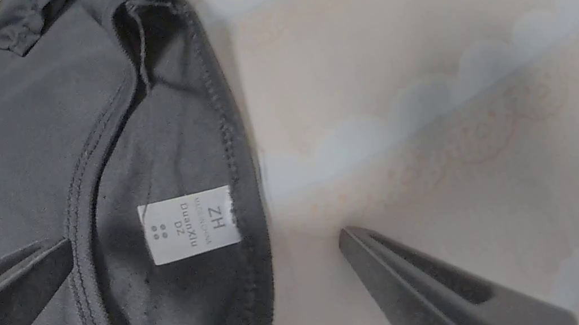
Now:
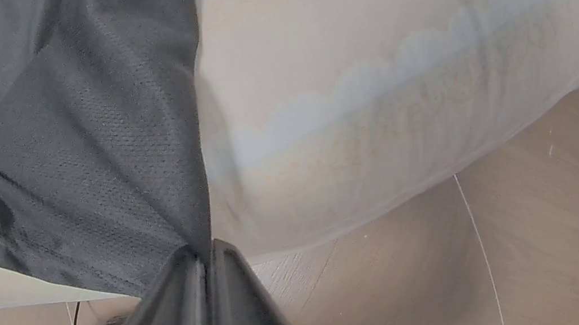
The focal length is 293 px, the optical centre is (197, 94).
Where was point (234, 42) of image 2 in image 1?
out of view
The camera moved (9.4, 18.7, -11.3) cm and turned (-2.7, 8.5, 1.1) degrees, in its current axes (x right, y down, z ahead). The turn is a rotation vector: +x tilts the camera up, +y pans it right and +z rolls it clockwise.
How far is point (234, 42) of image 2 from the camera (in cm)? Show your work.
Same point in image 1: out of view, so can't triangulate
Estimated depth ≈ 12.4 cm
